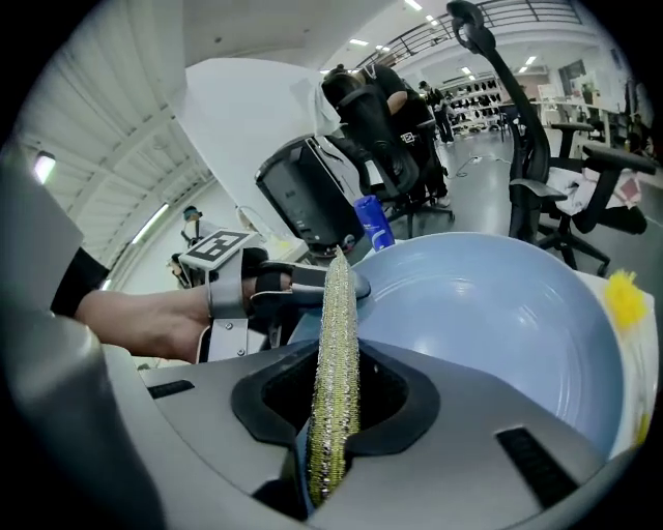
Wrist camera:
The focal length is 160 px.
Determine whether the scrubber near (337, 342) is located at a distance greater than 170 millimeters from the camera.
Nope.

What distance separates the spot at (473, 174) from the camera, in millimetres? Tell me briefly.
About 1373 millimeters from the camera.

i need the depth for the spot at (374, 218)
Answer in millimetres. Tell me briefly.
296 millimeters.

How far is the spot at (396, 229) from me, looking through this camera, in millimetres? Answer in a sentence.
It's about 1334 millimeters away.

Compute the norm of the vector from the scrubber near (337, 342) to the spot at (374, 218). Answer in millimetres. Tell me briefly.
roughly 262 millimeters

